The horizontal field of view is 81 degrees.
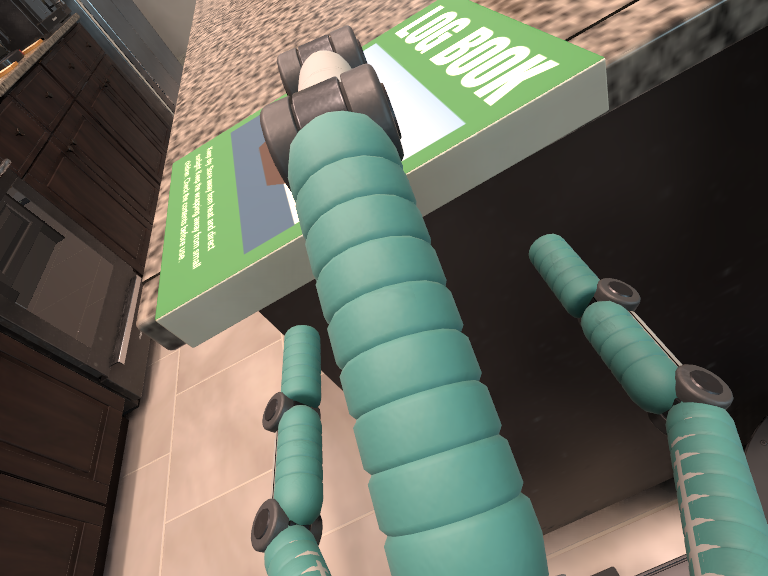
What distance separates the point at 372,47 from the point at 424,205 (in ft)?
0.495

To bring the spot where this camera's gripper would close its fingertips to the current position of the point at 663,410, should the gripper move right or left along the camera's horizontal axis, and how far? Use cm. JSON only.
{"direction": "right", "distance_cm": 7.4}

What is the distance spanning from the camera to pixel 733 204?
38.1 centimetres

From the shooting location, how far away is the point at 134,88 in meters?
2.910

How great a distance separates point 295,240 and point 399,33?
0.578 feet

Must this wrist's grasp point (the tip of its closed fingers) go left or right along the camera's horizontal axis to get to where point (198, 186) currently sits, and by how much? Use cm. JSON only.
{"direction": "left", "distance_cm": 11.7}

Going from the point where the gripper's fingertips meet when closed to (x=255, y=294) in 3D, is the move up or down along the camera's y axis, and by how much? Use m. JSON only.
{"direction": "down", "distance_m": 0.021}

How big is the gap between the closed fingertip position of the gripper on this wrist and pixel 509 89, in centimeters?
8.6

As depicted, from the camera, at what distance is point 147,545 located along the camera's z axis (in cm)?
127.4

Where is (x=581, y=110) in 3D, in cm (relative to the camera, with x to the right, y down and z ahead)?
(8.5, -7.6, 19.4)

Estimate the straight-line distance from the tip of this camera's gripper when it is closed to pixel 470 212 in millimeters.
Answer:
151

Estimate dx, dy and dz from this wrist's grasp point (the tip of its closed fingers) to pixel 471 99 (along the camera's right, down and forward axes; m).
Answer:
(0.034, -0.066, 0.028)

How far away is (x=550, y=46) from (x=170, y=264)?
0.678 ft

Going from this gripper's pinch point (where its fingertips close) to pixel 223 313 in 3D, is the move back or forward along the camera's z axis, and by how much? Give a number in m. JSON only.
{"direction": "forward", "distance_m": 0.033}

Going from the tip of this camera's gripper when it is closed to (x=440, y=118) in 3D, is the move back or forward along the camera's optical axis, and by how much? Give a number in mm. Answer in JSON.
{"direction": "forward", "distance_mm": 30}

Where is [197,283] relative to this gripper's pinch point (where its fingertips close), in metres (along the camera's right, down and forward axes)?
(-0.090, 0.016, 0.029)

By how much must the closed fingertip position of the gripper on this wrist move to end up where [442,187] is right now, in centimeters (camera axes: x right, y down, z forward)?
(2.0, -2.6, 2.4)

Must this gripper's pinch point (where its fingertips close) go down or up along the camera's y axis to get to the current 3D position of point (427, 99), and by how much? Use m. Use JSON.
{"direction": "up", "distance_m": 0.073}

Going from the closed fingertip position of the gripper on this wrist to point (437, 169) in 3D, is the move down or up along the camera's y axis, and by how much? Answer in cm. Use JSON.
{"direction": "up", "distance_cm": 3.2}

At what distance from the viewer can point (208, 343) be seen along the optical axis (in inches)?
67.77
